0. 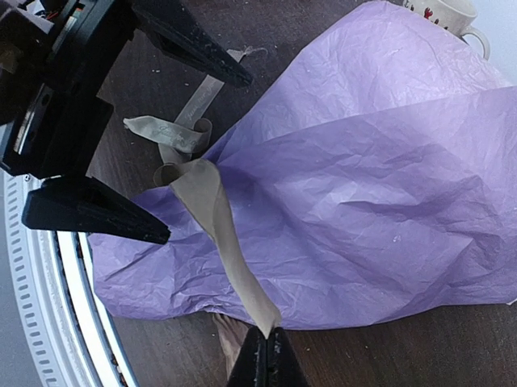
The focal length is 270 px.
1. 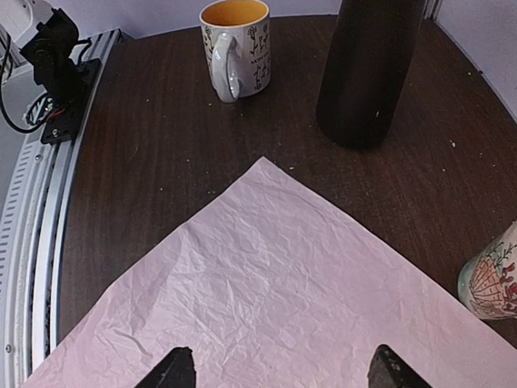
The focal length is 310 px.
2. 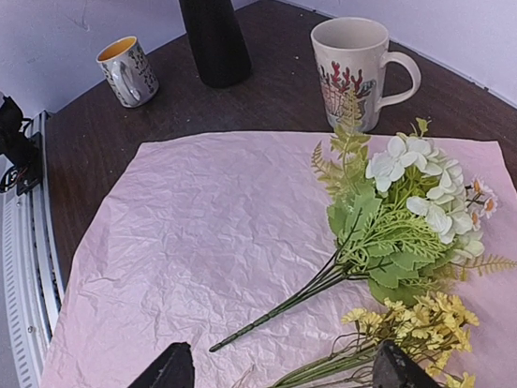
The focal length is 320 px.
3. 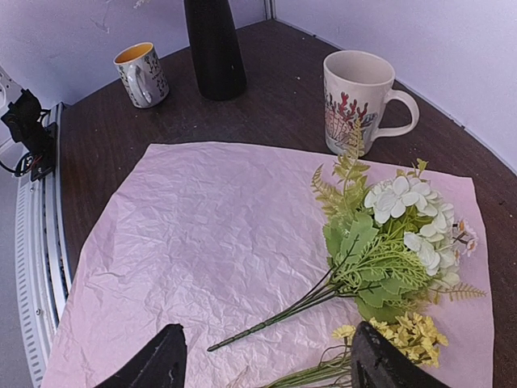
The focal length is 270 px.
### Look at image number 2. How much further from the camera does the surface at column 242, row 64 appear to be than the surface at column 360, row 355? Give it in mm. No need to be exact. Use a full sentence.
The surface at column 242, row 64 is more remote from the camera than the surface at column 360, row 355 by 287 mm.

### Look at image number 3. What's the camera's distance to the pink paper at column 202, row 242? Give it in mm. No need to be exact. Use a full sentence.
The depth of the pink paper at column 202, row 242 is 333 mm.

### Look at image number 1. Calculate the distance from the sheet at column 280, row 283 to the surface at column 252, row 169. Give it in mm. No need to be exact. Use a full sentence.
The vector from the sheet at column 280, row 283 to the surface at column 252, row 169 has a length of 137 mm.

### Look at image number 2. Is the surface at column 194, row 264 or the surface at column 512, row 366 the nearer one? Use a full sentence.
Between the surface at column 194, row 264 and the surface at column 512, row 366, the one that comes first in depth is the surface at column 512, row 366.

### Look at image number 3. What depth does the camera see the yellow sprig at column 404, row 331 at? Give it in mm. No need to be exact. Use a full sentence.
Measured from the camera, the yellow sprig at column 404, row 331 is 214 mm away.

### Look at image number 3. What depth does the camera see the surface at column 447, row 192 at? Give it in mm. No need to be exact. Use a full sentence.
The surface at column 447, row 192 sits 344 mm from the camera.

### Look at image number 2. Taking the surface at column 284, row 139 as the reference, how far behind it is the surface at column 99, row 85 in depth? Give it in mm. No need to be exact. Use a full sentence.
From the camera, the surface at column 99, row 85 is more distant than the surface at column 284, row 139 by 266 mm.

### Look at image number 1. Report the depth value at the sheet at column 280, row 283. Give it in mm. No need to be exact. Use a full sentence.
The distance from the camera to the sheet at column 280, row 283 is 287 mm.

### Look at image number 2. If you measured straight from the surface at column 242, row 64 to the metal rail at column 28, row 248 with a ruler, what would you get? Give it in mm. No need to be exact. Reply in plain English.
Straight-line distance, the surface at column 242, row 64 to the metal rail at column 28, row 248: 486 mm.

